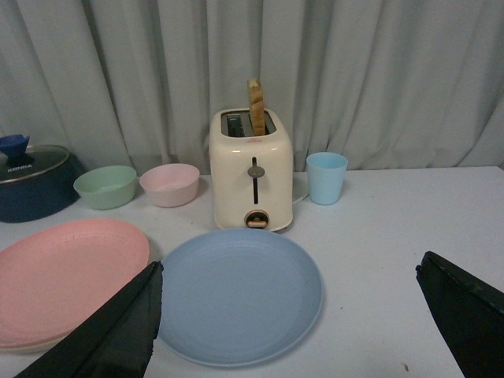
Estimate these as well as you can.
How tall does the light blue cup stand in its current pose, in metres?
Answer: 0.083
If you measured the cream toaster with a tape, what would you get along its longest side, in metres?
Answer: 0.189
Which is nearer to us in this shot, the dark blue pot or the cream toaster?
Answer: cream toaster
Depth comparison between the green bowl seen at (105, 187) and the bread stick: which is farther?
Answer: green bowl
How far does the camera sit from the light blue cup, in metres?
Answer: 0.571
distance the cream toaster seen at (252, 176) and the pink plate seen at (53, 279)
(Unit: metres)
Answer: 0.328
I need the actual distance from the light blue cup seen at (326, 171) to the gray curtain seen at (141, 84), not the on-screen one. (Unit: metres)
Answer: 0.388
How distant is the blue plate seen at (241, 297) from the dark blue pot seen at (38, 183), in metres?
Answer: 0.440
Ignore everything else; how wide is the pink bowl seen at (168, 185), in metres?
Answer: 0.116
